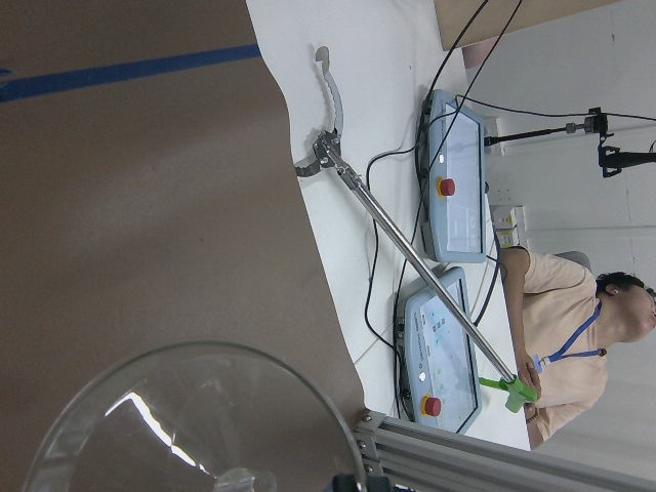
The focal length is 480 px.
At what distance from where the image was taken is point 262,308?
39.2 cm

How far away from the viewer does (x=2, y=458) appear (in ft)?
0.816

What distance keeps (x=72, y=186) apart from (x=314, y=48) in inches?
16.28

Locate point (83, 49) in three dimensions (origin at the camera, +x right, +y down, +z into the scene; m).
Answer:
(-0.145, -0.118, 0.281)

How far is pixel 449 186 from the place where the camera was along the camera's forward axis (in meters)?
0.798

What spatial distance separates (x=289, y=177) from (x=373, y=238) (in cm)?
31.3

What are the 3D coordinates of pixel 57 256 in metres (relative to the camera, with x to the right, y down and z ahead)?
(-0.154, 0.004, 0.270)

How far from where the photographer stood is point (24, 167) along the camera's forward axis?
10.13 inches

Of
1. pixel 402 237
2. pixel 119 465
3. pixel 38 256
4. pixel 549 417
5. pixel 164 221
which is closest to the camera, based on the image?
pixel 119 465

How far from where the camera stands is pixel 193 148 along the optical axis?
0.341 meters

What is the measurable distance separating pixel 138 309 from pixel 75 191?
0.271ft

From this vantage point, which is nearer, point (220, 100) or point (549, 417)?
point (220, 100)

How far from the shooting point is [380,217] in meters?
0.663

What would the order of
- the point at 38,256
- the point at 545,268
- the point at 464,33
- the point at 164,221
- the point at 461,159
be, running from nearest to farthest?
the point at 38,256 < the point at 164,221 < the point at 464,33 < the point at 461,159 < the point at 545,268

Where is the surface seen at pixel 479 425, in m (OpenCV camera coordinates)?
(0.315, 0.371, 0.998)

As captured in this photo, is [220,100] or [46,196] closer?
[46,196]

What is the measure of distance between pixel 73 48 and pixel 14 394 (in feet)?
0.645

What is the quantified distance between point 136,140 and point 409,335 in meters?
0.533

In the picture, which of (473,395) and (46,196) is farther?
(473,395)

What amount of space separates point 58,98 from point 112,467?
201 millimetres

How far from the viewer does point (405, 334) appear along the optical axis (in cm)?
73.4

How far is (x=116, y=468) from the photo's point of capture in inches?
8.68

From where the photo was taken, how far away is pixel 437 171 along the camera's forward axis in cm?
80.0
